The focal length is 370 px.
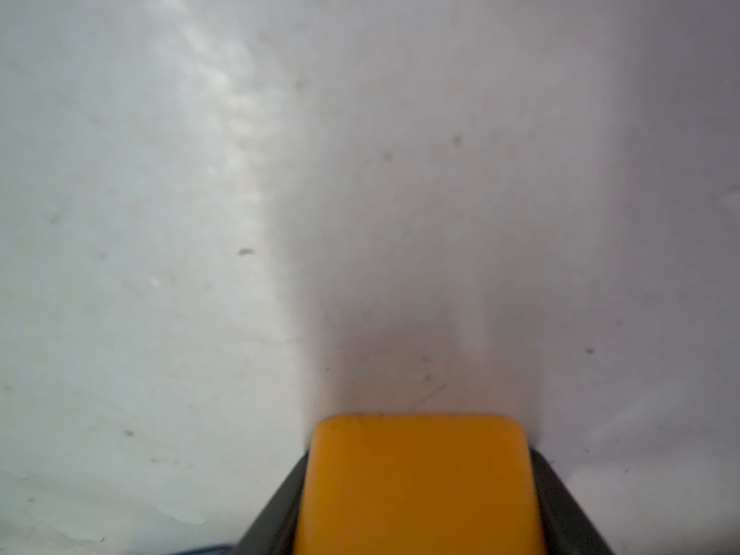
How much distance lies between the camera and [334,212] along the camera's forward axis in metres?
0.051

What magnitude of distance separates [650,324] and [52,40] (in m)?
0.088

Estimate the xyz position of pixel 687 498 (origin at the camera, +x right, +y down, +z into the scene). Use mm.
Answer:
(95, 62, 100)

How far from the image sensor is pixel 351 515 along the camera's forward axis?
0.249ft

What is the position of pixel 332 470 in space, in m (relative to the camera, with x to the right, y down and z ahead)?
(-0.007, 0.037, 0.080)

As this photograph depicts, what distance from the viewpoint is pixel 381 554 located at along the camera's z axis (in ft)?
0.237

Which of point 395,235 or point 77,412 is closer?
point 395,235

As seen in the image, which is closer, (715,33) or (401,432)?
(715,33)

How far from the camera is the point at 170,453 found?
102 mm

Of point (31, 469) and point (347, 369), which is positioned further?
point (31, 469)

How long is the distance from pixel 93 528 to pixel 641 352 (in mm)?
174

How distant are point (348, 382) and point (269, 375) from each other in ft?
0.050

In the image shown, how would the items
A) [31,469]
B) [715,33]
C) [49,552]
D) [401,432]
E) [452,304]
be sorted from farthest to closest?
[49,552], [31,469], [401,432], [452,304], [715,33]

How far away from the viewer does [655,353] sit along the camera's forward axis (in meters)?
0.062

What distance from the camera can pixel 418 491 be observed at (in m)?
0.076

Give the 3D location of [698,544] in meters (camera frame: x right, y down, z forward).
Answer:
(0.123, 0.094, 0.125)

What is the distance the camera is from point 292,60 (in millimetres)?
40

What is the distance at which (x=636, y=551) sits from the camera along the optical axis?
0.132 metres

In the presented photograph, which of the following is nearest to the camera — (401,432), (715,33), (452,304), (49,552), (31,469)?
(715,33)

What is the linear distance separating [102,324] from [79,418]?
3.6 centimetres

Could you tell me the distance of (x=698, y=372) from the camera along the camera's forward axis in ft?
0.212

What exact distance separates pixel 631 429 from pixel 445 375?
49 millimetres

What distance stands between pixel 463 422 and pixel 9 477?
0.123 meters
